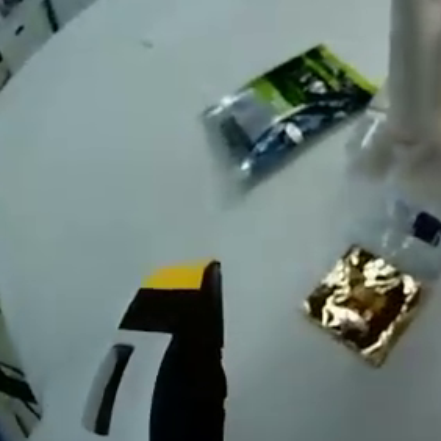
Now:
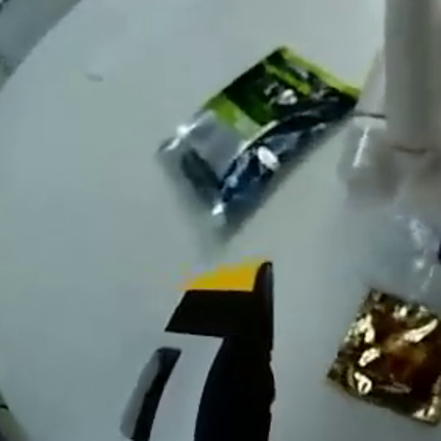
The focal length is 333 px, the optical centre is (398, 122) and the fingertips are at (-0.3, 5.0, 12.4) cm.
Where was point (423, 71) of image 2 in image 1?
[413, 78]
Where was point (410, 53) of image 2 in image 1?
[404, 67]
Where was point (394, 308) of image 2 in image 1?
[367, 264]
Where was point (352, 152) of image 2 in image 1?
[361, 137]
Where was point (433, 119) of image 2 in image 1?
[422, 120]
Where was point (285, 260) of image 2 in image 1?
[292, 212]
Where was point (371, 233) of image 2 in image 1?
[365, 203]
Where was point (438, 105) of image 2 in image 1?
[427, 110]
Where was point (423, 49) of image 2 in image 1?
[413, 62]
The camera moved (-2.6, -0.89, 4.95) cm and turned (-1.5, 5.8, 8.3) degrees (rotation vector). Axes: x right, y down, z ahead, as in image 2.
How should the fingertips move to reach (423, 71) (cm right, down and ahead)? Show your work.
Match in image 1: (413, 78)
Lens distortion: small
Without the rotation = (413, 78) rotated by (1.5, -5.8, -8.3) degrees = (372, 70)
Disparity in x = 372 − 423 = -51 px
Pixels from centre = 372 − 398 = -26 px
Depth = (focal length × move right − pixels from centre × move ahead) ÷ disparity = (333 × (-2.6) − (-26) × 4.95) ÷ (-51) = (-865.8 − (-128.7)) ÷ (-51) = -737.1 ÷ (-51) = 14.5 cm
Right of the camera = (x − centre x) × depth ÷ focal length = (423 − 398) × 14.5 ÷ 333 = 1.1 cm
Down from the camera = (y − centre y) × depth ÷ focal length = (71 − 122) × 14.5 ÷ 333 = -2.2 cm
Offset = (right, down, depth) − fingertips = (1.1, -2.2, 14.5) − (-0.3, 5.0, 12.4) = (1.4, -7.2, 2.1) cm
Would closing now pinch that exact spot? no
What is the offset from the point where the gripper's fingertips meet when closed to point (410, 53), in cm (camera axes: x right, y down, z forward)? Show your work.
Match in image 1: (404, 67)
Lens distortion: small
Without the rotation = (404, 67) rotated by (1.5, -5.8, -8.3) degrees = (362, 60)
Disparity in x = 362 − 410 = -48 px
Pixels from centre = 362 − 398 = -36 px
Depth = (focal length × move right − pixels from centre × move ahead) ÷ disparity = (333 × (-2.6) − (-36) × 4.95) ÷ (-48) = (-865.8 − (-178.2)) ÷ (-48) = -687.6 ÷ (-48) = 14.3 cm
Right of the camera = (x − centre x) × depth ÷ focal length = (410 − 398) × 14.3 ÷ 333 = 0.5 cm
Down from the camera = (y − centre y) × depth ÷ focal length = (53 − 122) × 14.3 ÷ 333 = -3.0 cm
Offset = (right, down, depth) − fingertips = (0.5, -3.0, 14.3) − (-0.3, 5.0, 12.4) = (0.8, -8.0, 1.9) cm
Would closing now pinch that exact spot? no
